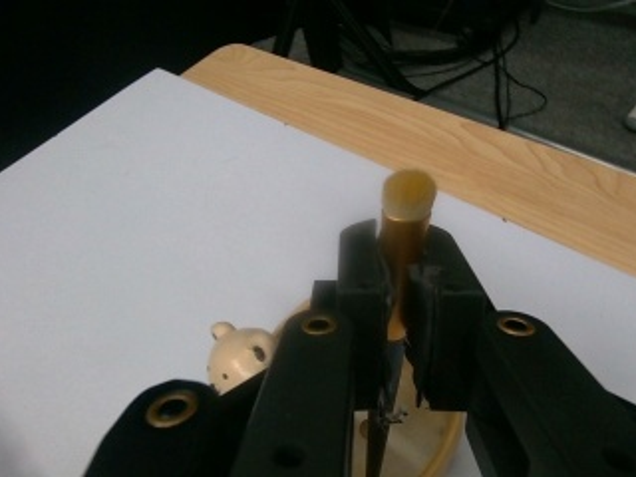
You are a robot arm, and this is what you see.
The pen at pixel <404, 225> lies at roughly 8.4 cm from the camera.
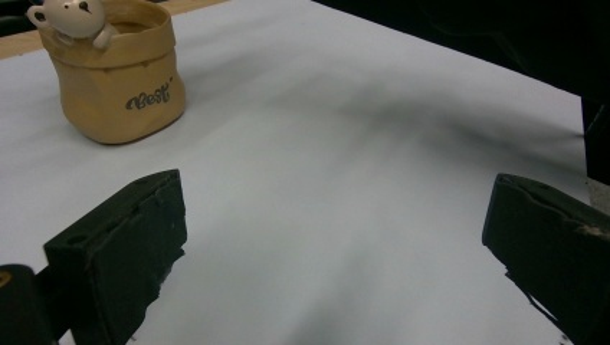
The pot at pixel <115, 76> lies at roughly 19.8 cm from the camera.
